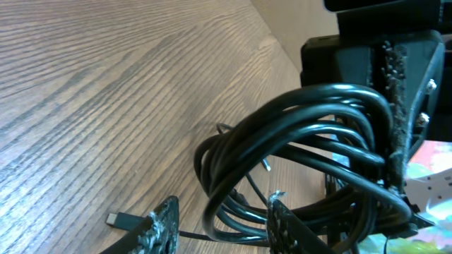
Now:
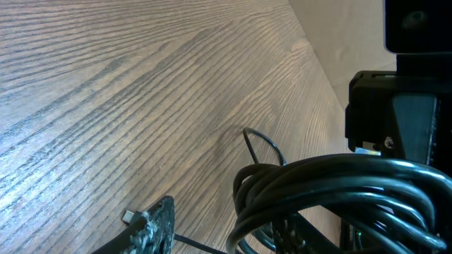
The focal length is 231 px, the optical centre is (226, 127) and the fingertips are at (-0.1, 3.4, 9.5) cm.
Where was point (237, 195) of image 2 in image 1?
[201, 175]
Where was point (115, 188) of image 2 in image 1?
[91, 196]
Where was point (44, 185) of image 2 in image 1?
[14, 200]
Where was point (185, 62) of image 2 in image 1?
[151, 68]
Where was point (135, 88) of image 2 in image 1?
[102, 98]
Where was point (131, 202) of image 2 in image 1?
[108, 207]
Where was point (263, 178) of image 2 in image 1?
[218, 147]
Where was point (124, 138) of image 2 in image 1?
[95, 147]
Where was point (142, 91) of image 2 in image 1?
[109, 100]
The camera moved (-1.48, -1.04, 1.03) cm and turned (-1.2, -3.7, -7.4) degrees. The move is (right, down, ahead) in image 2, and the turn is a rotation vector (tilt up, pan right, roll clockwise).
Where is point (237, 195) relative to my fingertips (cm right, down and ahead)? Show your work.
Match in image 1: (201, 175)
Lens distortion: small
With the camera's turn undone = (201, 175) rotated by (1.2, 3.7, 7.4) degrees = (210, 167)
Parallax in y = 167 - 195 = -28 px
Pixels from centre = 167 - 127 = 40 px
Depth = (focal length * move down - pixels from centre * move ahead) / parallax = (231 * (-1.04) - 40 * 1.03) / (-28) = (-240.24 - 41.2) / (-28) = -281.44 / (-28) = 10.1 cm
Right of the camera = (x - centre x) * depth / focal length = (237 - 226) * 10.1 / 231 = 0.5 cm
Down from the camera = (y - centre y) * depth / focal length = (195 - 127) * 10.1 / 231 = 3.0 cm
Offset = (right, down, depth) - fingertips = (0.5, 3.0, 10.1) - (-0.1, 3.4, 9.5) = (0.6, -0.4, 0.6) cm
Would closing now pinch that exact spot? maybe
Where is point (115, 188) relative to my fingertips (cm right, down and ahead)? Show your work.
Match in image 1: (91, 196)
Lens distortion: small
With the camera's turn undone = (91, 196) rotated by (1.2, 3.7, 7.4) degrees = (104, 172)
Parallax in y = 172 - 188 = -16 px
Pixels from centre = 172 - 127 = 45 px
Depth = (focal length * move down - pixels from centre * move ahead) / parallax = (231 * (-1.04) - 45 * 1.03) / (-16) = (-240.24 - 46.35) / (-16) = -286.59 / (-16) = 17.9 cm
Right of the camera = (x - centre x) * depth / focal length = (115 - 226) * 17.9 / 231 = -8.6 cm
Down from the camera = (y - centre y) * depth / focal length = (188 - 127) * 17.9 / 231 = 4.7 cm
Offset = (right, down, depth) - fingertips = (-8.6, 4.7, 17.9) - (-0.1, 3.4, 9.5) = (-8.5, 1.3, 8.4) cm
Would closing now pinch that exact spot? no
